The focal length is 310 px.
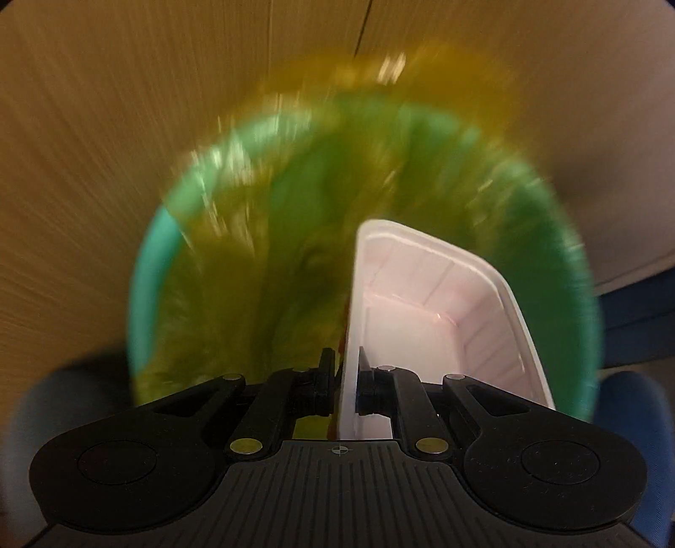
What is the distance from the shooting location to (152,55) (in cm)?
10.1

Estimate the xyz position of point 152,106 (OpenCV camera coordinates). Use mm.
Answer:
(-96, -90, 124)

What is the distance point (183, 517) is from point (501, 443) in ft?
0.21

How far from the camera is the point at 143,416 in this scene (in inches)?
2.50

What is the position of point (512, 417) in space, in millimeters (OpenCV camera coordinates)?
(42, 33, 63)

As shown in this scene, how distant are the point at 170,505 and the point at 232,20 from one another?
209 millimetres

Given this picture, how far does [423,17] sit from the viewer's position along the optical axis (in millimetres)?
150

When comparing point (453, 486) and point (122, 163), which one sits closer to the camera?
point (453, 486)

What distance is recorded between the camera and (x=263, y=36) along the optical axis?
14.9 centimetres

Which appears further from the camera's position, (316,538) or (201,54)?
(201,54)

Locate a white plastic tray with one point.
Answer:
[439, 321]

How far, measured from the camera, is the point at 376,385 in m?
0.10

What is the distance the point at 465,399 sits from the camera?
0.249 ft

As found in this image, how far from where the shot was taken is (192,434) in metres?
0.06

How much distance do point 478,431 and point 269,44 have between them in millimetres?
222

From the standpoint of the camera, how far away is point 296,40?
0.17m

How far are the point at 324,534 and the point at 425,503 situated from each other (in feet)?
0.06

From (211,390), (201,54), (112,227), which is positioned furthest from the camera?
(112,227)

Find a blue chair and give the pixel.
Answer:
(633, 405)

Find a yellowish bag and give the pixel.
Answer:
(270, 270)
